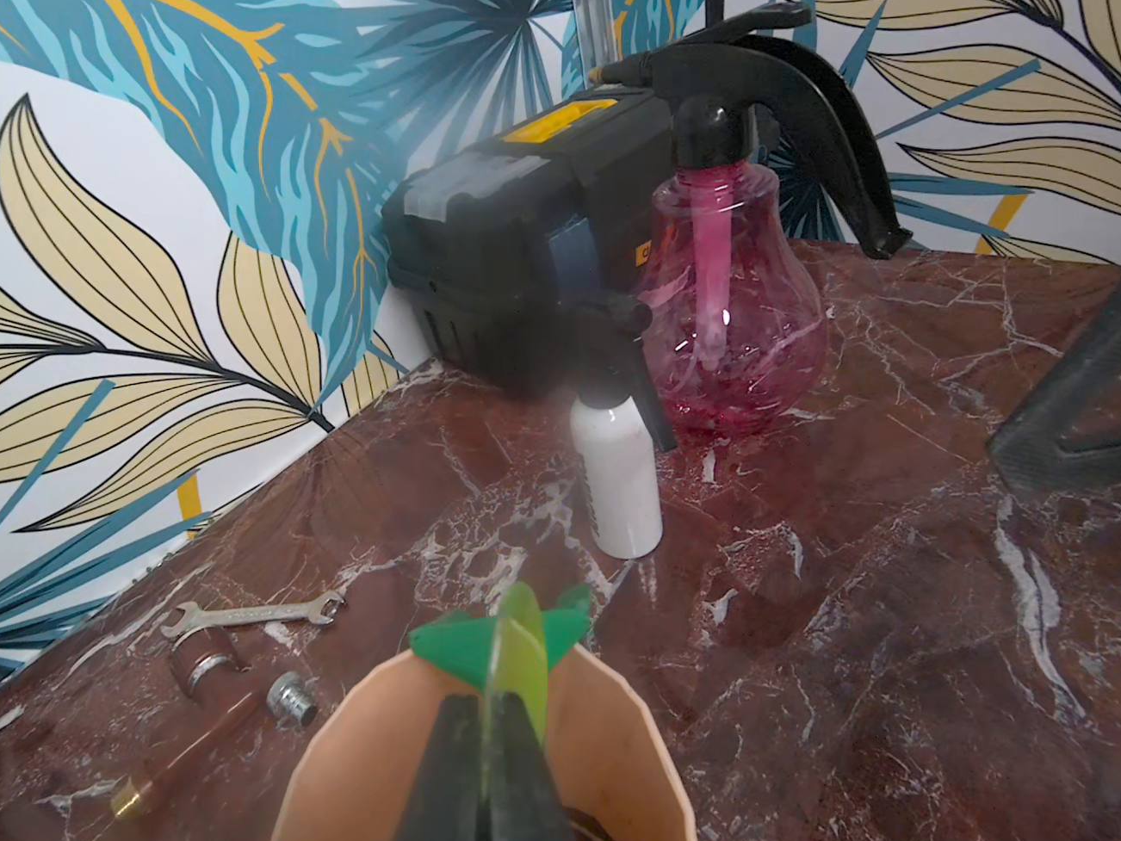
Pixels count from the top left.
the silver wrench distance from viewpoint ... 0.418 m
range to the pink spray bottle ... 0.417 m
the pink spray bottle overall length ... 0.238 m
